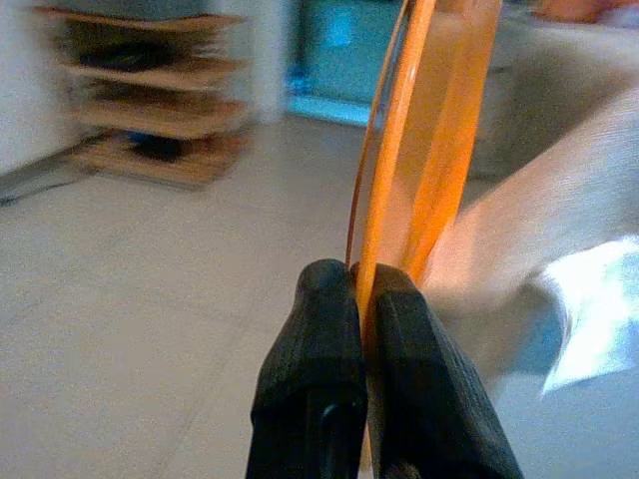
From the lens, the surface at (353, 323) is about 6.8 cm away.
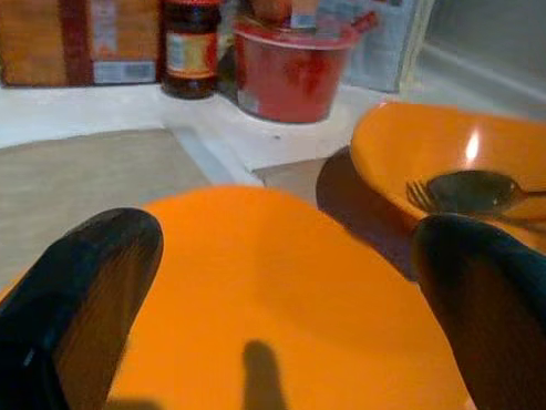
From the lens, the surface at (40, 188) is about 31.6 cm away.
